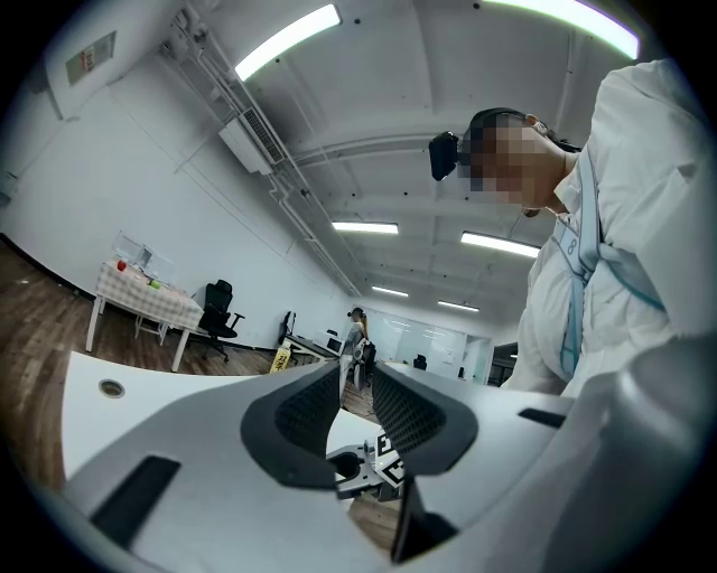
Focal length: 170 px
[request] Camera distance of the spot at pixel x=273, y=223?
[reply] 314.0 cm.
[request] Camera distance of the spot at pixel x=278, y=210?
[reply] 316.5 cm.
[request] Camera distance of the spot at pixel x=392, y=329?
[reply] 539.0 cm.
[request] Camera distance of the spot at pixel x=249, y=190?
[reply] 249.3 cm.
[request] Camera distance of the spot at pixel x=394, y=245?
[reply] 432.2 cm.
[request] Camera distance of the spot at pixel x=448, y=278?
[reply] 476.8 cm.
